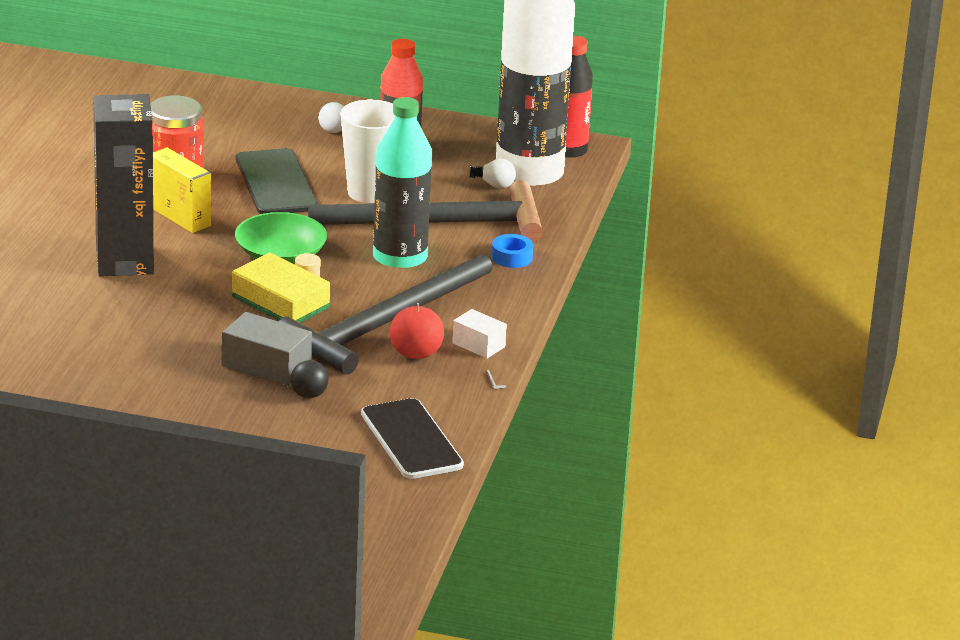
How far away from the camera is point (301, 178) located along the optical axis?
3984 mm

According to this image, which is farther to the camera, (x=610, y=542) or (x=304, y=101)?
(x=610, y=542)

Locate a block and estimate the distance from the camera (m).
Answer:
(265, 347), 3.563 m

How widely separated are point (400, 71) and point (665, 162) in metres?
2.163

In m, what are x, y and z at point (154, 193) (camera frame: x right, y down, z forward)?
(-0.401, -0.156, 3.899)

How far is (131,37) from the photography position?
4382 mm

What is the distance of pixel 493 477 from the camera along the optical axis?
4598 mm

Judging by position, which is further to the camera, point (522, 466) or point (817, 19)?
point (817, 19)

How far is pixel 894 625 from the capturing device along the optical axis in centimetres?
483.4

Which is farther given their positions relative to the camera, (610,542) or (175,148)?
(610,542)

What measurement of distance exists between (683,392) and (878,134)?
1085 mm

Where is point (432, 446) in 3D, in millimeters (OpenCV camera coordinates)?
(-52, 139, 3467)

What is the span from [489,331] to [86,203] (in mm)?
593

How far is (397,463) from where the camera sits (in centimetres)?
343.7

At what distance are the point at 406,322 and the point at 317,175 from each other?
460 mm

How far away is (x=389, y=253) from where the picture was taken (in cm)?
381.1

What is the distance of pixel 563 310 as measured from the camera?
14.535 ft

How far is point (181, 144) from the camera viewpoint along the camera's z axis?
3909mm
